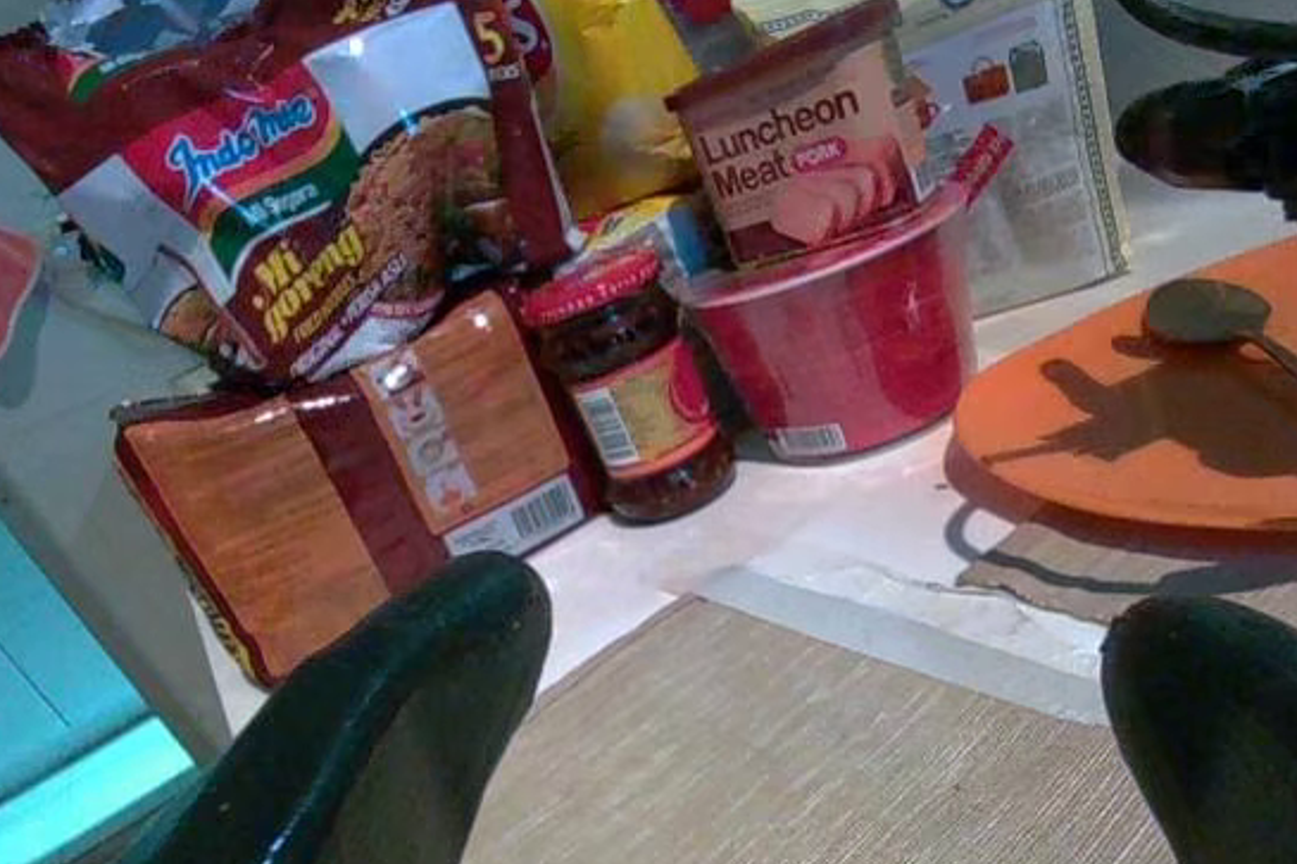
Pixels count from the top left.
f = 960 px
What's the dark jar's width? Around 53 mm.
What's the red container's width? Around 102 mm.
Depth-wise, which is further back, the plate at (1103, 422) or the dark jar? The dark jar.
Need depth of the red container from the camera. Around 372 mm.
From end to end, how long is the dark jar? Around 106 mm.
the depth at the metal spoon? Around 365 mm.
